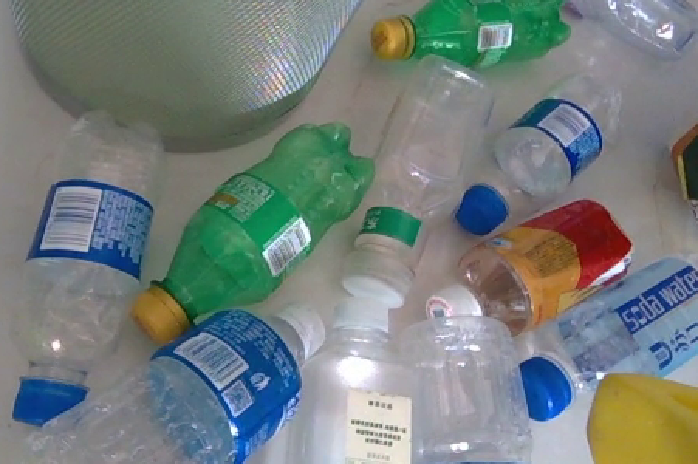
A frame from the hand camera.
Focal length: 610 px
Input: Which way does the blue label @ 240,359 have to go in the picture to reach the bottle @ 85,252? Up or down? Answer in JSON.
Output: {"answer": "up"}
Input: With the bottle as the reference, is the blue label to its left or right in the image? Answer in JSON.
Output: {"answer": "right"}
Input: Is the straight-line distance from the robot's fingertips to the yellow cap @ 158,314 at most 9 cm? Answer in JSON.
Output: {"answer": false}
